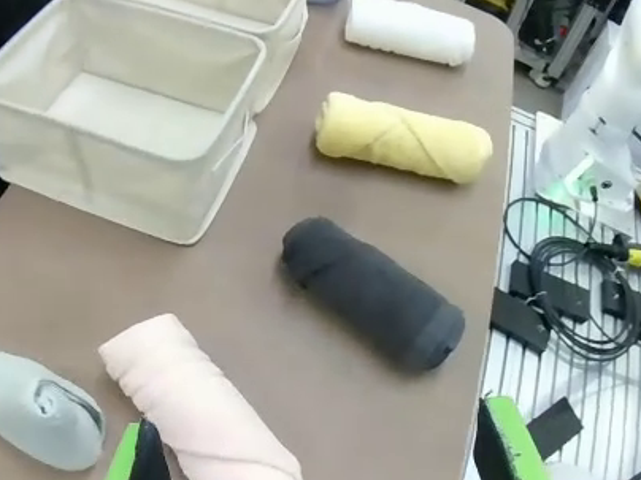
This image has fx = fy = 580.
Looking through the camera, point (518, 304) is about 0.85 metres away.
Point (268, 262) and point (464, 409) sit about 0.27 metres from each other.
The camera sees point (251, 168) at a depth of 0.71 metres.
